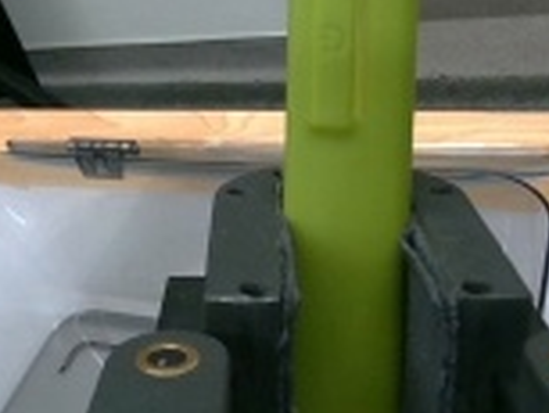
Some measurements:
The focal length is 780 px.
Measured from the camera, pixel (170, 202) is 31 cm away.
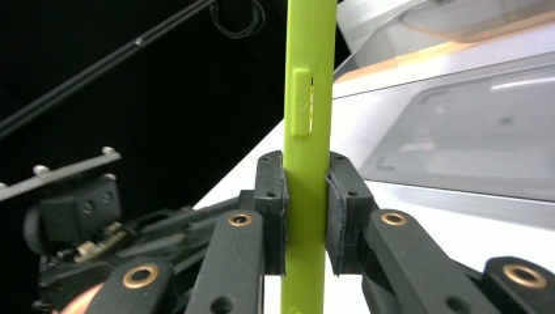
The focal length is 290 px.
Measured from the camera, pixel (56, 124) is 102 cm away.
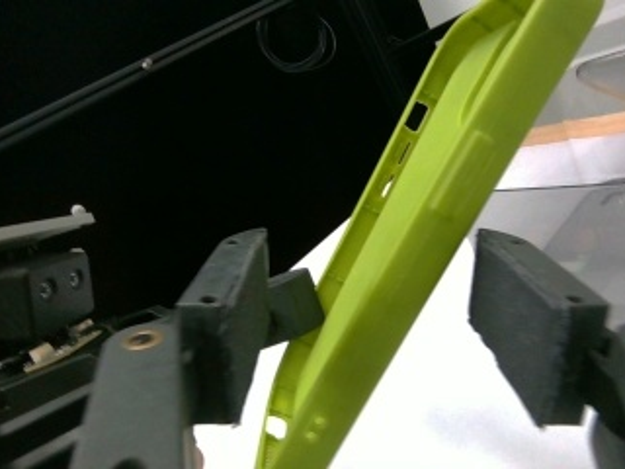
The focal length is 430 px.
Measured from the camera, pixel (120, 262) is 118 cm away.
